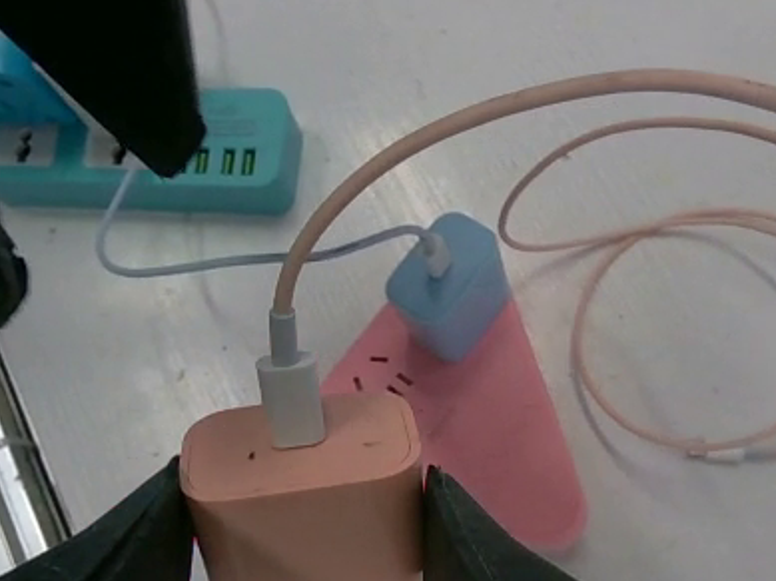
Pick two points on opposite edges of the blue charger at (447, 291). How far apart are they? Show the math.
True size ≈ 4.6 cm
Opposite edges: (413, 335), (494, 233)
Size in the image = √((494 - 413)² + (335 - 233)²) = 130 px
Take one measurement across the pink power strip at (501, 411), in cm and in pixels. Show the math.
True size ≈ 10.0 cm
Opposite edges: (376, 316), (573, 466)
Size in the image = √((573 - 376)² + (466 - 316)²) = 248 px
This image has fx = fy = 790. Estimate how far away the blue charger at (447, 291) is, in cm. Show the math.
Depth = focal length × true size / size in the image = 790 × 4.6 / 130 = 28.0 cm
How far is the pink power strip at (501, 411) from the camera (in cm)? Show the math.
Depth = focal length × true size / size in the image = 790 × 10.0 / 248 = 31.9 cm
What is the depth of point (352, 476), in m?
0.13
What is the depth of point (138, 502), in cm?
12.3
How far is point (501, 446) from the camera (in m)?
0.30
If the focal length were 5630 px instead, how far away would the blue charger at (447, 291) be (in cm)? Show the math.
Depth = focal length × true size / size in the image = 5630 × 4.6 / 130 = 199.2 cm
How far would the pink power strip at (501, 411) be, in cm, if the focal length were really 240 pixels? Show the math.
Depth = focal length × true size / size in the image = 240 × 10.0 / 248 = 9.7 cm
